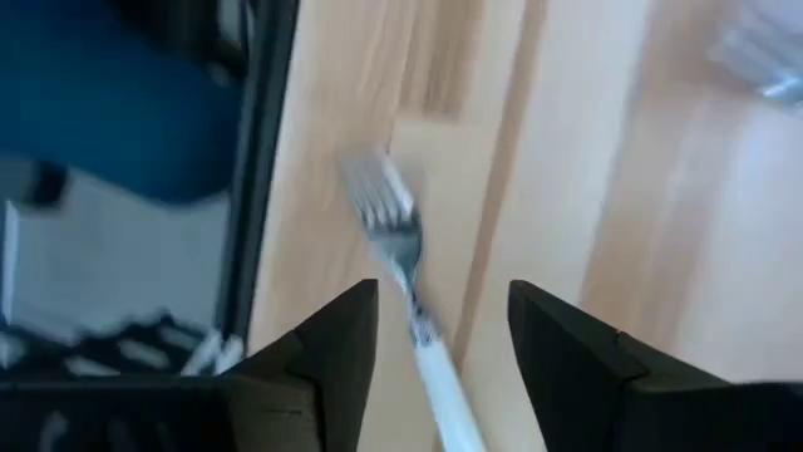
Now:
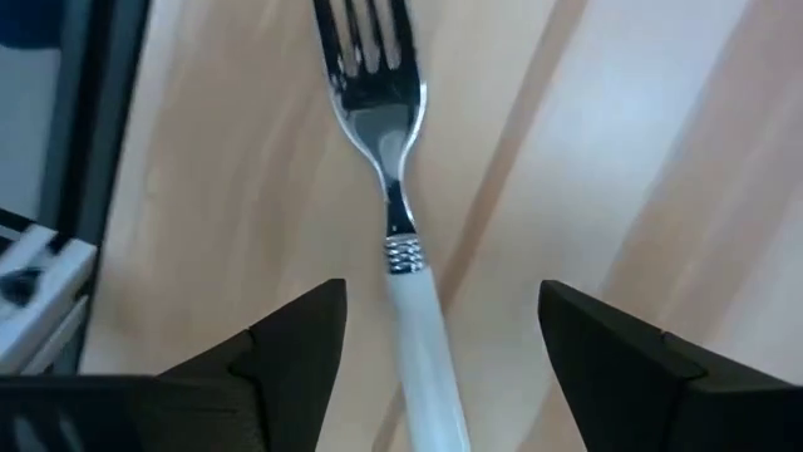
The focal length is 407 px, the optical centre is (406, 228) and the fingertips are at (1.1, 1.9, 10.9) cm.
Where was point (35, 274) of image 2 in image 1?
[213, 361]
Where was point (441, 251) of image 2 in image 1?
[449, 330]
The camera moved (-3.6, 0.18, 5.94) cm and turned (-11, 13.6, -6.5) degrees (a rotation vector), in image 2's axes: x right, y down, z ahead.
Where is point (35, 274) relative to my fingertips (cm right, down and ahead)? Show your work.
Match in image 1: (213, 361)
Lens distortion: small
Corrected for the turn = (213, 361) rotated by (11, -13.6, 6.5) degrees = (77, 262)
Shift in x = 77 - 35 = 42 px
Pixels from centre = 77 - 406 = -329 px
Depth = (focal length * move right - pixels from centre * move ahead) / shift = (407 * (-3.6) - (-329) * 5.94) / 42 = (-1465.2 - (-1954.26)) / 42 = 489.06 / 42 = 11.6 cm
Right of the camera ~ -10.8 cm
Down from the camera ~ 1.3 cm
Offset = (right, down, depth) - fingertips = (-10.8, 1.3, 11.6) - (1.1, 1.9, 10.9) = (-11.9, -0.6, 0.7) cm
Between the fingers? no
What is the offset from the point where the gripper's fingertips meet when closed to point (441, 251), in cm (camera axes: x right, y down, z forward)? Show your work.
Match in image 1: (449, 330)
Lens distortion: small
Corrected for the turn = (449, 330) rotated by (11, -13.6, 6.5) degrees = (345, 249)
Shift in x = 345 - 441 = -96 px
Pixels from centre = 345 - 406 = -61 px
Depth = (focal length * move right - pixels from centre * move ahead) / shift = (407 * (-3.6) - (-61) * 5.94) / (-96) = (-1465.2 - (-362.34)) / (-96) = -1102.86 / (-96) = 11.5 cm
Right of the camera = (x - centre x) * depth / focal length = (441 - 406) * 11.5 / 407 = 1.0 cm
Down from the camera = (y - centre y) * depth / focal length = (251 - 228) * 11.5 / 407 = 0.6 cm
Offset = (right, down, depth) - fingertips = (1.0, 0.6, 11.5) - (1.1, 1.9, 10.9) = (-0.1, -1.3, 0.6) cm
Between the fingers? maybe
